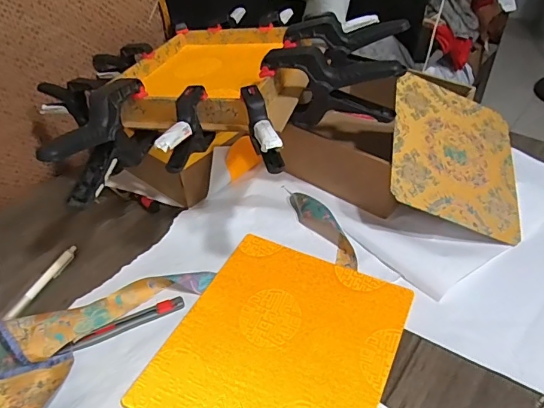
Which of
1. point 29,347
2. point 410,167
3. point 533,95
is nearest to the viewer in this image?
point 29,347

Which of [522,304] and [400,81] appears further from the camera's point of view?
[400,81]

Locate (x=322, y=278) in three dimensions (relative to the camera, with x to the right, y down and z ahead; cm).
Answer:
(6.2, 9.0, 52.9)

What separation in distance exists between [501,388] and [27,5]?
2.442 feet

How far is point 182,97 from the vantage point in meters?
0.479

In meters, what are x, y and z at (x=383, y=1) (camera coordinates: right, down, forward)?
(0.296, -0.536, 1.153)

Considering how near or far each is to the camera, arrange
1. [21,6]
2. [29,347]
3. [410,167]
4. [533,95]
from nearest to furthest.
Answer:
[29,347] < [410,167] < [21,6] < [533,95]

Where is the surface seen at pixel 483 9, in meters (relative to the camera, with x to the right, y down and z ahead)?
(0.786, -0.723, 1.619)

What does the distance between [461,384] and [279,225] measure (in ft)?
0.928

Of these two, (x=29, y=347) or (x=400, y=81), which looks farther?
(x=400, y=81)

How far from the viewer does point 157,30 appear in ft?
2.497

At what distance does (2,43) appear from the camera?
0.603 meters

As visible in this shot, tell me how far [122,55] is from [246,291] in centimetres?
41.4

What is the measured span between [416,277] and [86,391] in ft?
1.248

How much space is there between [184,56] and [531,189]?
55.2cm

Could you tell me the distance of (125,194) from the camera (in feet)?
2.145

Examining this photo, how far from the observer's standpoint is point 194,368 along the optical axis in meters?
0.454

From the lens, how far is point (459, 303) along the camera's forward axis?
1.615ft

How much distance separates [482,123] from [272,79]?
1.062 feet

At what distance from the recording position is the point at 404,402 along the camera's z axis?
16.35 inches

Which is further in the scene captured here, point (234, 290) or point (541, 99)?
point (541, 99)

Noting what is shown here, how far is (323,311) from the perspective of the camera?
494mm

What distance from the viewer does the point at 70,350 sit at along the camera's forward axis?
46.9cm
